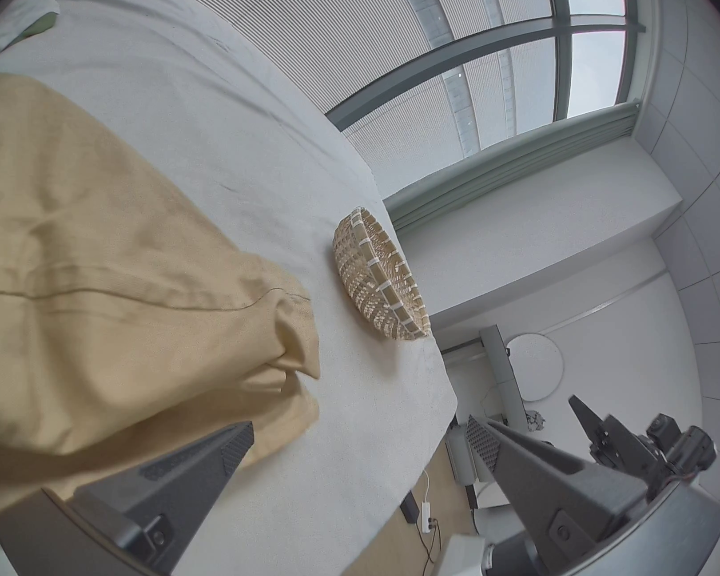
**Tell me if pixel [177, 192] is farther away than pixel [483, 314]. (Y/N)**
N

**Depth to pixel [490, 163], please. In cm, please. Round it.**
140cm

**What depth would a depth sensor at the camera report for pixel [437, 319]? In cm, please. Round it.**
187cm

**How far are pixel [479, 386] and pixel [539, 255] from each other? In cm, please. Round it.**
131cm

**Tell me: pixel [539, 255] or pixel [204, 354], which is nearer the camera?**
pixel [204, 354]

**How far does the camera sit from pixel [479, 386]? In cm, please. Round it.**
196cm

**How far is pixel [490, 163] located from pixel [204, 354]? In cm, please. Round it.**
189cm

